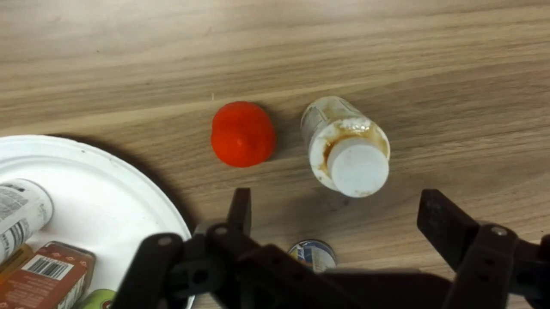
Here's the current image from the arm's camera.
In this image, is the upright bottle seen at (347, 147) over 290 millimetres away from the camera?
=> Nope.
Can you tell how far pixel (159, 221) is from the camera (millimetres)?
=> 257 millimetres.
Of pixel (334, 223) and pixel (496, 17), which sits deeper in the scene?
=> Pixel (334, 223).
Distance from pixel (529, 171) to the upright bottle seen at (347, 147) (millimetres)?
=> 196 millimetres.
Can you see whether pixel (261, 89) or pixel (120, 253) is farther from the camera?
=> Pixel (120, 253).
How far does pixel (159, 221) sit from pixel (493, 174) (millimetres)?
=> 270 millimetres.
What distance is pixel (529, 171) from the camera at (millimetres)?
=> 247 millimetres.
